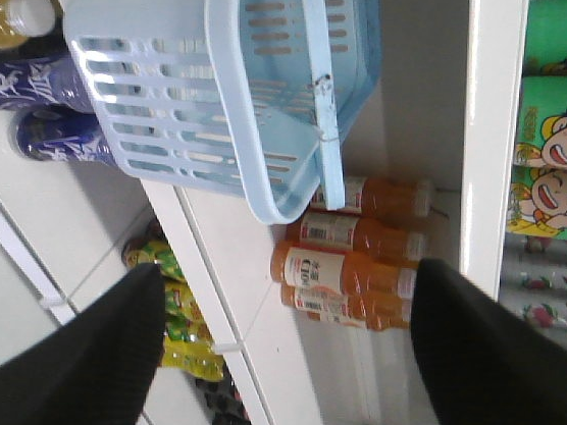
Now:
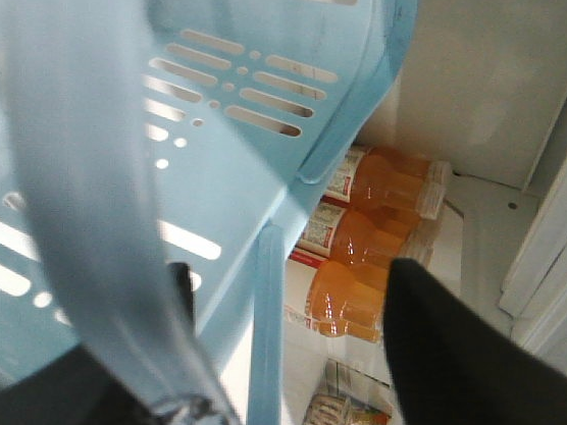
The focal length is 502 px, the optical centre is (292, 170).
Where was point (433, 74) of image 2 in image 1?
[406, 114]
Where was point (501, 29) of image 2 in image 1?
[443, 73]
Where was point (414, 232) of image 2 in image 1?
[413, 227]
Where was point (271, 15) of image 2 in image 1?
[299, 62]
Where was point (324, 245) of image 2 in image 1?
[348, 242]
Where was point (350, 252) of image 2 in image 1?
[367, 246]
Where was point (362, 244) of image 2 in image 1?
[375, 238]
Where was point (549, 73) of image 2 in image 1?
hidden
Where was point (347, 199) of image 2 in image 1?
[359, 210]
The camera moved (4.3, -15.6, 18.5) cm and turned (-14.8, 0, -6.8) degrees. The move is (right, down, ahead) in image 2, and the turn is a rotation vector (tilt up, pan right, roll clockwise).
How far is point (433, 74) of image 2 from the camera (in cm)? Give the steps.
Match in image 1: (406, 114)
Lens distortion: small
With the camera's turn undone = (406, 114) rotated by (14.8, 0, 6.8) degrees = (427, -9)
Shift in y = -9 - 74 = -83 px
Pixels from centre = -9 - 170 = -179 px
Depth = (focal length * move down - pixels from centre * move ahead) / shift = (502 * (-15.6) - (-179) * 18.5) / (-83) = (-7831.2 - (-3311.5)) / (-83) = -4519.7 / (-83) = 54.5 cm
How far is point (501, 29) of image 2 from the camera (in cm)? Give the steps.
Match in image 1: (443, 73)
Lens distortion: small
With the camera's turn undone = (443, 73) rotated by (14.8, 0, 6.8) degrees = (475, -51)
Shift in y = -51 - 29 = -80 px
Pixels from centre = -51 - 170 = -221 px
Depth = (focal length * move down - pixels from centre * move ahead) / shift = (502 * (-15.6) - (-221) * 18.5) / (-80) = (-7831.2 - (-4088.5)) / (-80) = -3742.7 / (-80) = 46.8 cm
